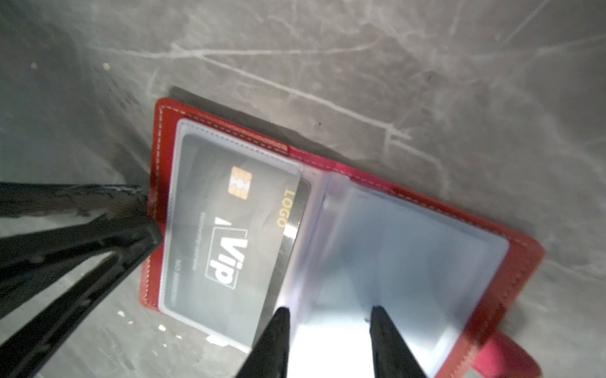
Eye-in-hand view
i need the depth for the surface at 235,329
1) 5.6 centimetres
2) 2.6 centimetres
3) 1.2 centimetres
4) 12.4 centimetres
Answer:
4
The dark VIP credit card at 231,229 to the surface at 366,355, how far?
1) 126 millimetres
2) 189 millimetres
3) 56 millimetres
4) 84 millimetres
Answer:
4
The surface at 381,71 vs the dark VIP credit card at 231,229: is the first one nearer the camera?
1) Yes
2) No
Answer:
1
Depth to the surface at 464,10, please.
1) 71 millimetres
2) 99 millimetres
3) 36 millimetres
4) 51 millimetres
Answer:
1
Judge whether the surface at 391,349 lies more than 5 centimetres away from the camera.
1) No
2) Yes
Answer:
2
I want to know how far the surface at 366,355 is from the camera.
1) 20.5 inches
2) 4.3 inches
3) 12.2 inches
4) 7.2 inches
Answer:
2
